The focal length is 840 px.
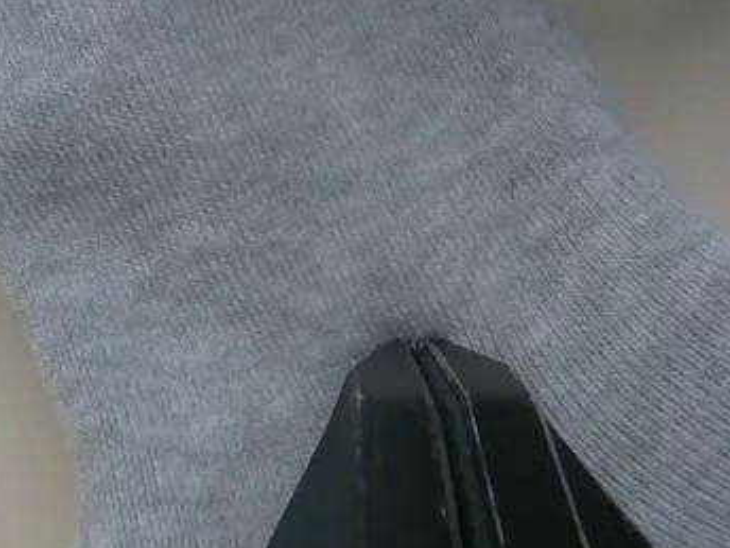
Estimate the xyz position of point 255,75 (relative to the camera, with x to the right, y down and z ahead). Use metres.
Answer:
(-0.013, -0.024, 0.099)

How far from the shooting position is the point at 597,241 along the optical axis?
0.096m

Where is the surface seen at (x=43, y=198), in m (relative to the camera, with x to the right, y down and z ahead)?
(-0.037, -0.009, 0.095)

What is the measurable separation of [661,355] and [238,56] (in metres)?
0.059

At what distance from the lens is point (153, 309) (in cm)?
9.1

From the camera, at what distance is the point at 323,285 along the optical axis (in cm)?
9.4

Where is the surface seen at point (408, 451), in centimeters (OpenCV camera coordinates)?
(0.4, 1.5, 6.9)

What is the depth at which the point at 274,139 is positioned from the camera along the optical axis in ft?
0.320

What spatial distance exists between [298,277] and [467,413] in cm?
2.9

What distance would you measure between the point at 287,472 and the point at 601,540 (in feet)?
0.114

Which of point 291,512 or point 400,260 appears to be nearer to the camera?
point 291,512

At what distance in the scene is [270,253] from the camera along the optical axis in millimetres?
94

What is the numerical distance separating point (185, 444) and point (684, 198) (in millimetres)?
63

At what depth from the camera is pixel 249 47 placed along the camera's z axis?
3.95 inches

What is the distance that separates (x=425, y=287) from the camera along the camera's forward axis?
95mm

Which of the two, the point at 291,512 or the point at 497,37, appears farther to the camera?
the point at 497,37

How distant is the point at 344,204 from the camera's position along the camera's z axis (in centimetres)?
9.7

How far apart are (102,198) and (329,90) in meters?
0.030

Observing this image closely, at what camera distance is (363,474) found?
6.6cm

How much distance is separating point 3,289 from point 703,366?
7.9 cm
